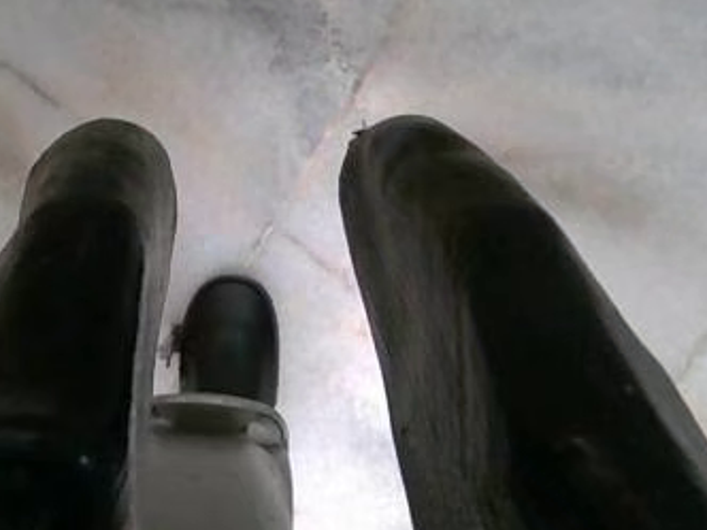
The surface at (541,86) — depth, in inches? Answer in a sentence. The surface at (541,86) has a depth from the camera of 25.4 in.
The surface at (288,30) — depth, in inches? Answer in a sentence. The surface at (288,30) has a depth from the camera of 24.3 in.
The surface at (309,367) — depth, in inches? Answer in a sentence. The surface at (309,367) has a depth from the camera of 25.4 in.
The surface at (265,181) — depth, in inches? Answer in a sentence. The surface at (265,181) has a depth from the camera of 24.7 in.
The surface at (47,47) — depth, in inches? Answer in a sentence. The surface at (47,47) has a depth from the camera of 23.5 in.
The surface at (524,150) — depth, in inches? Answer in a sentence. The surface at (524,150) has a depth from the camera of 25.6 in.
